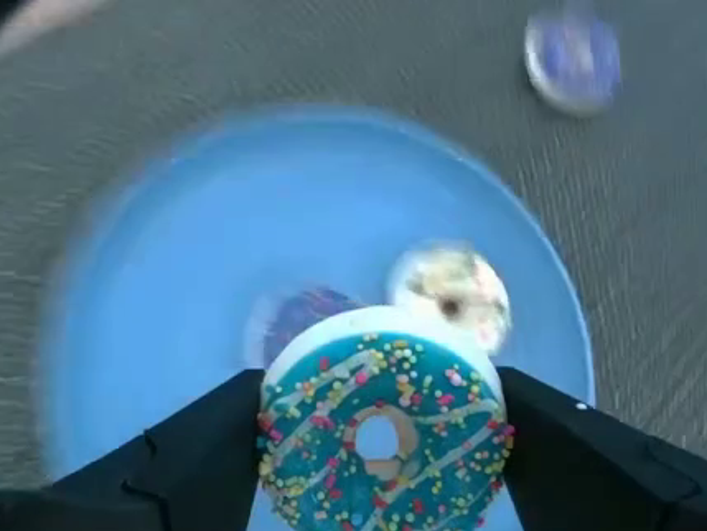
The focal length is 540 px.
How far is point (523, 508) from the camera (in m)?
0.091
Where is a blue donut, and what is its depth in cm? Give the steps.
Pixel: (383, 512)
Edges: (262, 449), (508, 449)
Apparent span = 508 − 262 = 246 px
Real span ≈ 4.3 cm
Depth = focal length × real span / apparent span = 540 × 4.3 / 246 = 9.4 cm
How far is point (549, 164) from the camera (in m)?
0.284
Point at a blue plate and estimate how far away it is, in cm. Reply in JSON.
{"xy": [299, 195], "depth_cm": 23.5}
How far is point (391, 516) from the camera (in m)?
0.094
